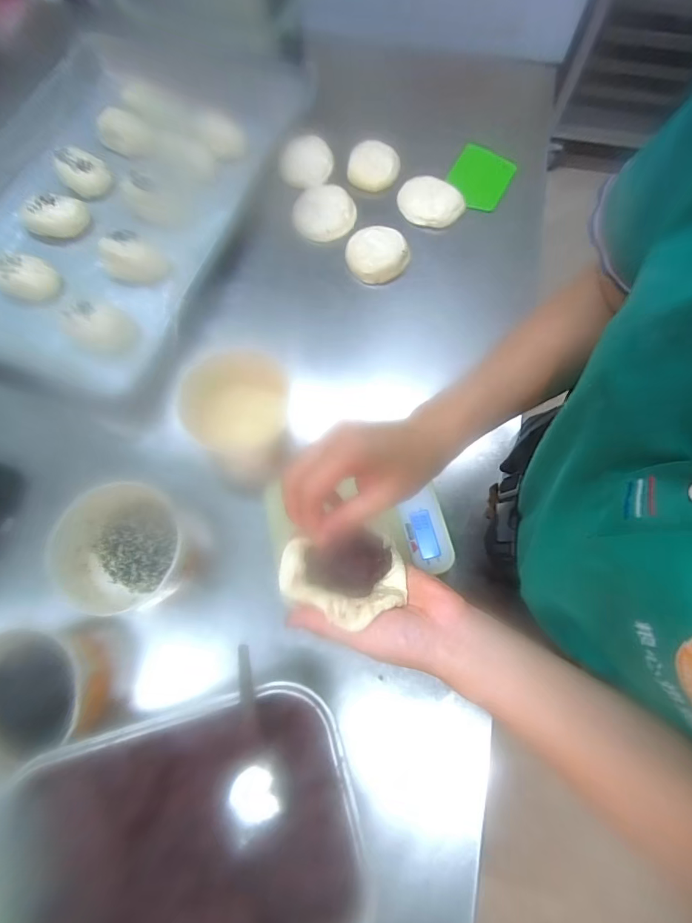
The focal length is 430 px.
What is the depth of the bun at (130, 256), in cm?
60.1
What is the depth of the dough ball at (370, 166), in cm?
67.5
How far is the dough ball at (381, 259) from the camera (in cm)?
61.3
